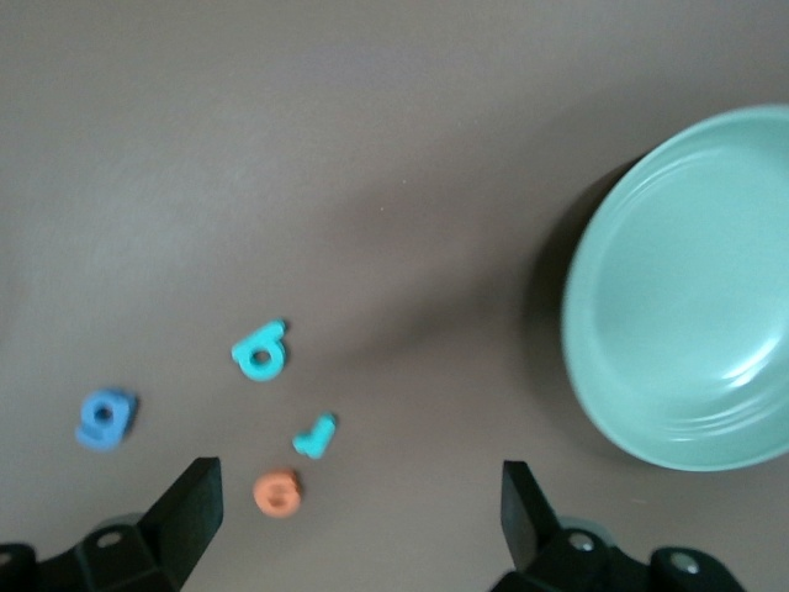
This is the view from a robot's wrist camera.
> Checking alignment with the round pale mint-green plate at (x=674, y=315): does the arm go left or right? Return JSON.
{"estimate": "right"}
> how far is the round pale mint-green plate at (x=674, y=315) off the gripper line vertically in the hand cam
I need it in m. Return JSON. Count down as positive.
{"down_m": -0.037}
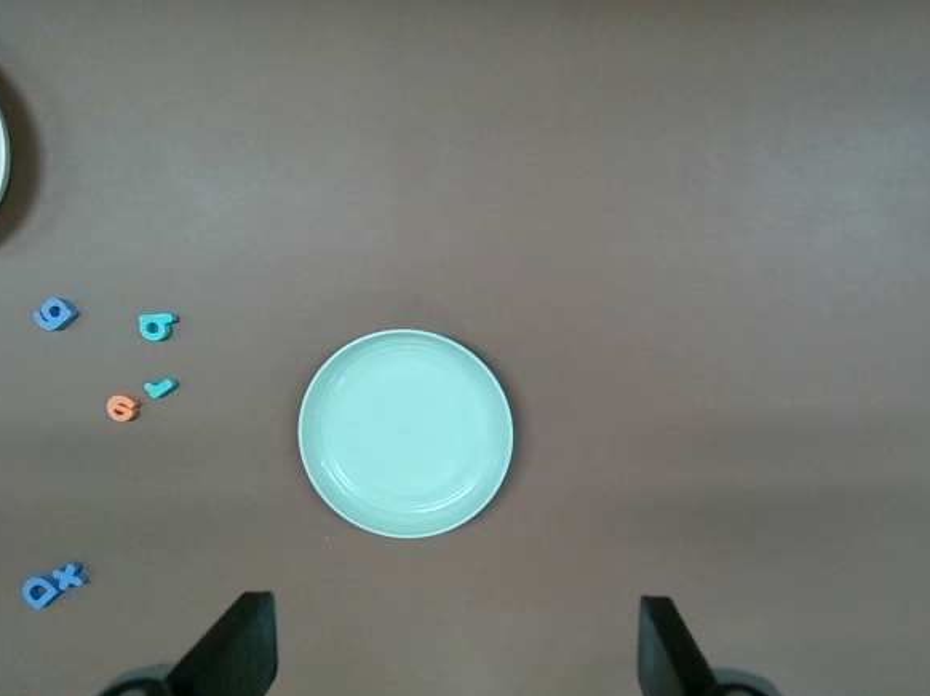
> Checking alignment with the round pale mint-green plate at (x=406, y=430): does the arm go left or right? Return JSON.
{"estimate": "left"}
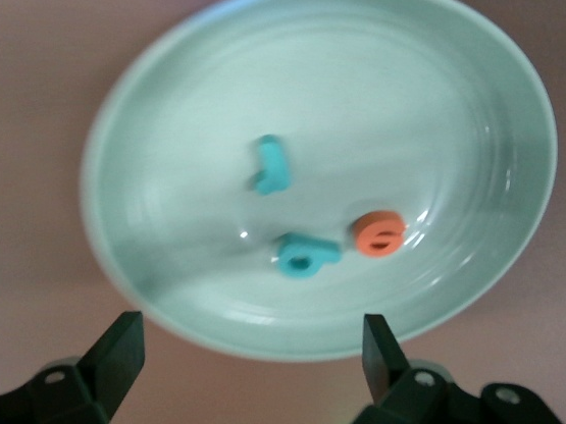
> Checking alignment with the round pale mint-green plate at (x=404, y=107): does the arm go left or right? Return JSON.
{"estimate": "right"}
